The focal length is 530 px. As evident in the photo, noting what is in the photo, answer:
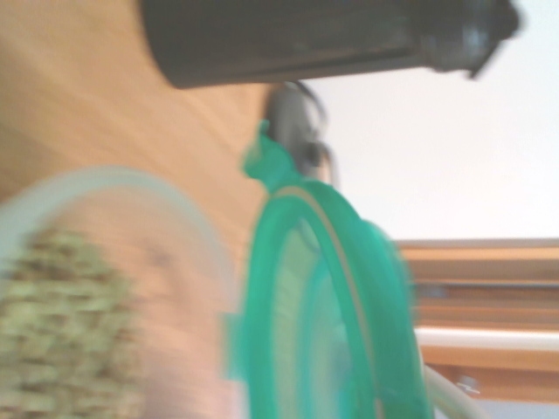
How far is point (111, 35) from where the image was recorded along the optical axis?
0.319m

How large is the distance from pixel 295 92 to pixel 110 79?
11.87 inches

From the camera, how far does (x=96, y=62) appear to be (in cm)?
30.6

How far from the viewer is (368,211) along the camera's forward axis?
944 millimetres

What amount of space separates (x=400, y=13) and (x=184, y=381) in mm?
277

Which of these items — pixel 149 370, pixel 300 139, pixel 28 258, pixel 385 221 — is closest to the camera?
pixel 28 258

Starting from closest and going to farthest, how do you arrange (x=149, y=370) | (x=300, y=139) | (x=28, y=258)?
1. (x=28, y=258)
2. (x=149, y=370)
3. (x=300, y=139)

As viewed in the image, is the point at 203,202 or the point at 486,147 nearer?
the point at 203,202

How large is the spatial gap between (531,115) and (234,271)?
0.441 meters

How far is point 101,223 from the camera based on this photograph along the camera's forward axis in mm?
302

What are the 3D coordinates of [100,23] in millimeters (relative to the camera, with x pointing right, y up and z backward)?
(-105, 106, -310)

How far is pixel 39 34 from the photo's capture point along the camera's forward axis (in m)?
0.267

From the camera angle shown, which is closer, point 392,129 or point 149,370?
point 149,370

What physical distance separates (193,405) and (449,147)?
1.699ft

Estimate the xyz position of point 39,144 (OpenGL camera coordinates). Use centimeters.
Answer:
(-11.9, 3.0, -26.4)

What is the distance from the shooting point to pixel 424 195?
87.1 centimetres

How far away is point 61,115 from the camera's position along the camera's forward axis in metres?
0.279

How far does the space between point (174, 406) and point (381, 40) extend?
0.271 metres

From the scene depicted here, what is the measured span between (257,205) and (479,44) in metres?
0.267

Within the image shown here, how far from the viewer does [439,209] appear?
0.906 m

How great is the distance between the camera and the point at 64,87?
0.282 metres

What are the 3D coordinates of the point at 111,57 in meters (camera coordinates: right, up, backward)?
(-0.101, 0.088, -0.319)
